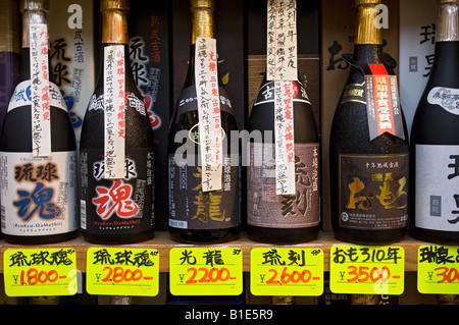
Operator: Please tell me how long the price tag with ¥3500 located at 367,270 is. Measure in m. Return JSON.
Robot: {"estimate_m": 0.081}
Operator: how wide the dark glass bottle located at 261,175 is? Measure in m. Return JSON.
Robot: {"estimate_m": 0.080}
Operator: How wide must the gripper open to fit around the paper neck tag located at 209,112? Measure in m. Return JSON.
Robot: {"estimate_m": 0.023}
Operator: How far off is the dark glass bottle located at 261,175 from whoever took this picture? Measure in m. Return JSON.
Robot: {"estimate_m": 0.774}
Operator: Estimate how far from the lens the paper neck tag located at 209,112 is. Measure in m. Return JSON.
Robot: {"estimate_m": 0.776}
